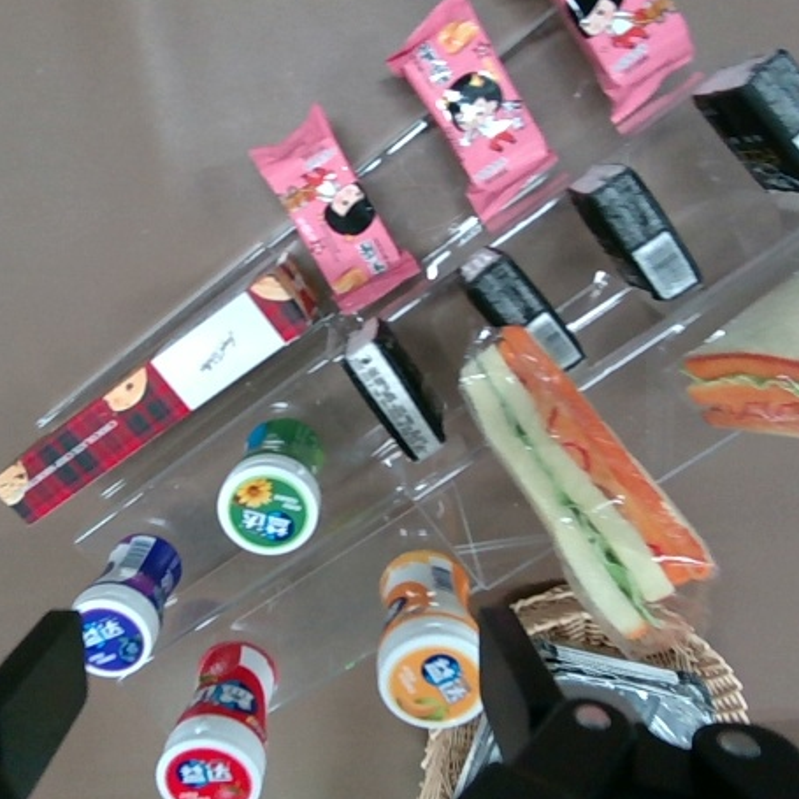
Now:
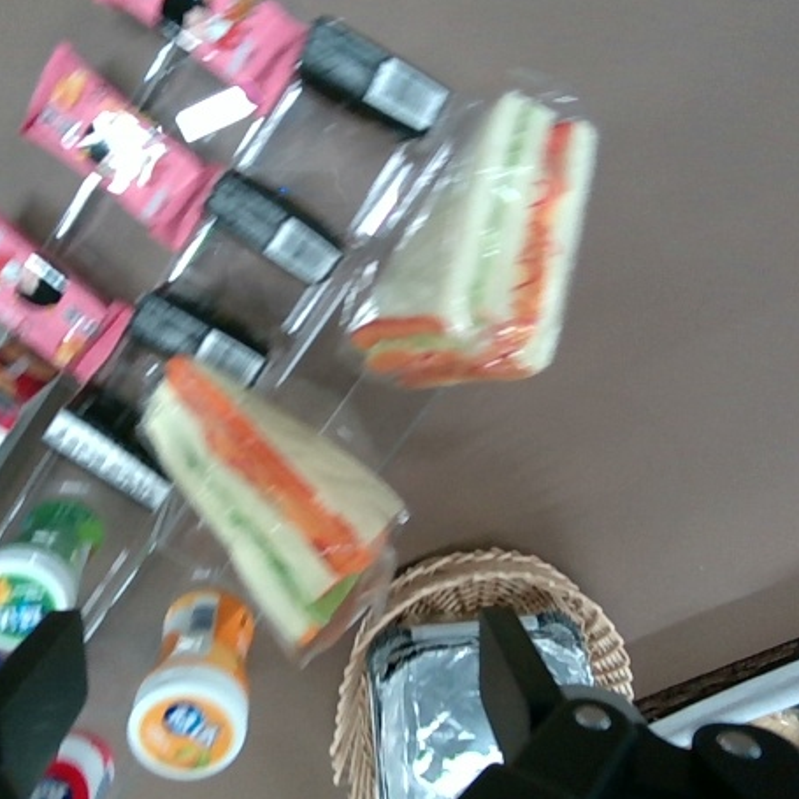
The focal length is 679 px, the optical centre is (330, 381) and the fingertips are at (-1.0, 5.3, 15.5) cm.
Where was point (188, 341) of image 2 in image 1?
[522, 314]
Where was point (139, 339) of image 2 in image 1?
[475, 297]
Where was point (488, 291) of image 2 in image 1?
out of view
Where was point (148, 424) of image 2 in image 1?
[465, 379]
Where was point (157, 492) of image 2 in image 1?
[430, 444]
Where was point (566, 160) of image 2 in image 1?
out of view
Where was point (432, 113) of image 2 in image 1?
out of view
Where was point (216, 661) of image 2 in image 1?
[470, 624]
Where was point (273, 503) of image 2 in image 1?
[609, 496]
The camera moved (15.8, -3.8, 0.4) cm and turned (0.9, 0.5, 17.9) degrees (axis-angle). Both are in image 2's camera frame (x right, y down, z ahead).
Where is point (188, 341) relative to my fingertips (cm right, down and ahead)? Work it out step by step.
Same point in image 1: (522, 314)
Lens distortion: small
With the camera's turn undone = (522, 314) rotated by (-0.9, -0.5, -17.9) degrees = (487, 270)
Shift in x = 487 - 188 = 299 px
Pixels from centre = 487 - 330 = 157 px
Depth = (focal length × move right - pixels from centre × move ahead) / shift = (679 × 15.8 - 157 × 0.4) / 299 = (10728.2 - 62.8) / 299 = 10665.4 / 299 = 35.7 cm
Right of the camera = (x - centre x) × depth / focal length = (188 - 330) × 35.7 / 679 = -7.5 cm
Down from the camera = (y - centre y) × depth / focal length = (341 - 381) × 35.7 / 679 = -2.1 cm
From the fingertips = (right, down, depth) - fingertips = (-7.5, -2.1, 35.7) - (-1.0, 5.3, 15.5) = (-6.5, -7.4, 20.2) cm
Would closing now pinch that exact spot? no
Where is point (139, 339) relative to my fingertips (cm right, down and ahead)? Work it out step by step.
Same point in image 1: (475, 297)
Lens distortion: small
With the camera's turn undone = (475, 297) rotated by (-0.9, -0.5, -17.9) degrees = (438, 268)
Shift in x = 438 - 139 = 299 px
Pixels from centre = 438 - 330 = 108 px
Depth = (focal length × move right - pixels from centre × move ahead) / shift = (679 × 15.8 - 108 × 0.4) / 299 = (10728.2 - 43.2) / 299 = 10685 / 299 = 35.7 cm
Right of the camera = (x - centre x) × depth / focal length = (139 - 330) × 35.7 / 679 = -10.0 cm
Down from the camera = (y - centre y) × depth / focal length = (339 - 381) × 35.7 / 679 = -2.2 cm
From the fingertips = (right, down, depth) - fingertips = (-10.0, -2.2, 35.7) - (-1.0, 5.3, 15.5) = (-9.0, -7.5, 20.2) cm
Would closing now pinch that exact spot? no
